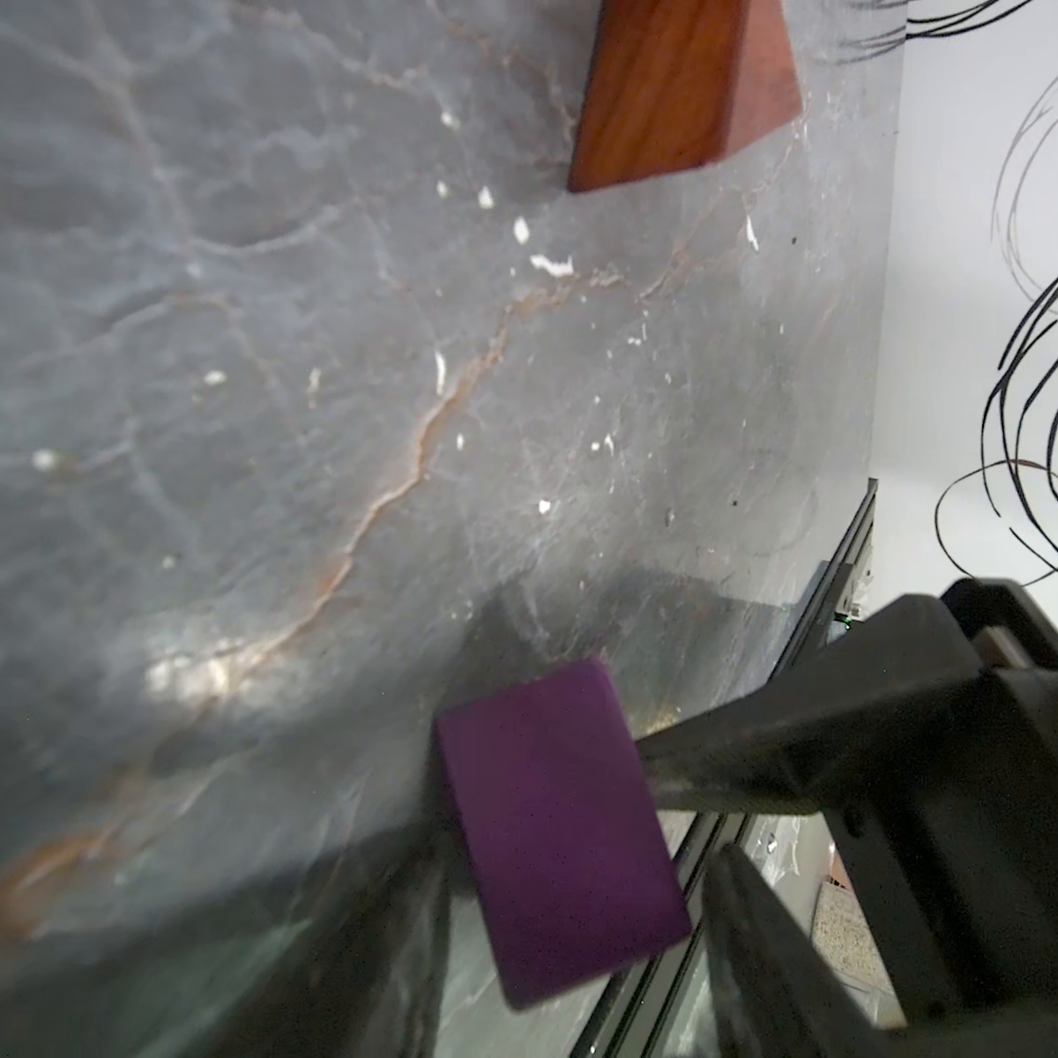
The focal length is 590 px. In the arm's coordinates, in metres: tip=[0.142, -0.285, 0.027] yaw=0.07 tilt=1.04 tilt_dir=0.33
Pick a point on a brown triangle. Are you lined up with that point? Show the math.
Brown triangle: at (681, 91)
Going straight down, the gripper lands at: (570, 870)
Offset right in the picture ≈ 0.038 m
Offset up in the picture ≈ 0.116 m
Picture right, in the arm's axes = (cos(yaw), sin(yaw)) = (cos(0.07), sin(0.07)) = (0.998, 0.070)
Picture up, in the arm's axes = (-sin(yaw), cos(yaw)) = (-0.070, 0.998)
Move = offset right × picture right + offset up × picture up = 0.038 × (0.998, 0.070) + 0.116 × (-0.070, 0.998) = (0.030, 0.118) m
Target = tip + move = (0.142, -0.285) + (0.030, 0.118) = (0.172, -0.167) m
Length of the move = √(0.030² + 0.118²) = 0.122 m
Lined up (within 0.02 m)? 0.122 ≥ 0.02, so no
